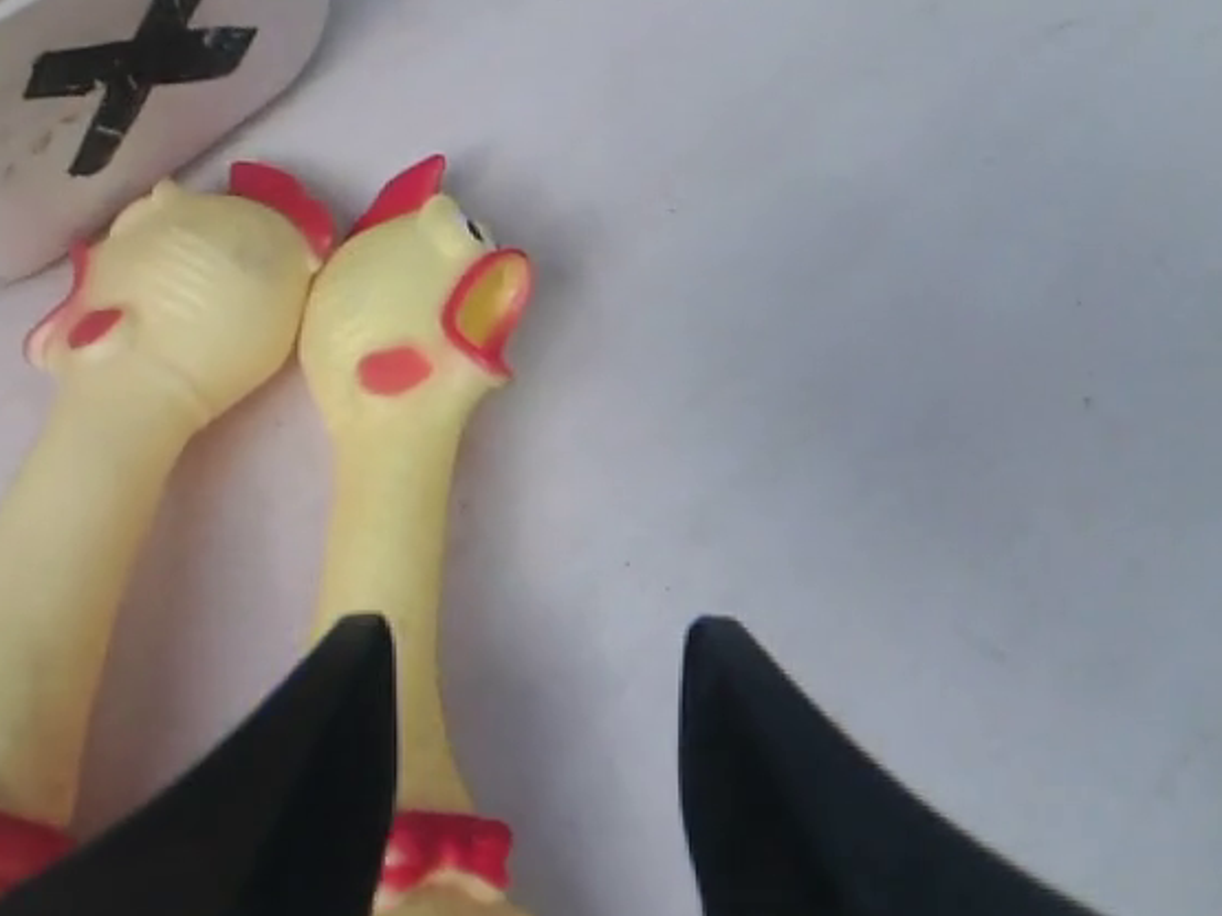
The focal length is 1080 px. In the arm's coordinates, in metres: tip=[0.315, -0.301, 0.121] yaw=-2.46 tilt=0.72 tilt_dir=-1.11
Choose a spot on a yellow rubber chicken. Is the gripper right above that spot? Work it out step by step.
Yellow rubber chicken: pixel (415, 307)
Where the gripper would land: (446, 732)
Gap right in the picture ≈ -0.009 m
Gap up in the picture ≈ 0.089 m
Picture right, in the arm's axes = (cos(yaw), sin(yaw)) = (cos(-2.46), sin(-2.46)) = (-0.777, -0.630)
Picture up, in the arm's axes = (-sin(yaw), cos(yaw)) = (0.630, -0.777)
Move = gap right * picture right + gap up * picture up = -0.009 * (-0.777, -0.630) + 0.089 * (0.630, -0.777) = (0.063, -0.063) m
Target = tip + move = (0.315, -0.301) + (0.063, -0.063) = (0.378, -0.364) m
Distance to move = sqrt(0.063^2 + (-0.063)^2) = 0.089 m
Lined up (within 0.02 m)? 0.089 >= 0.02, so no
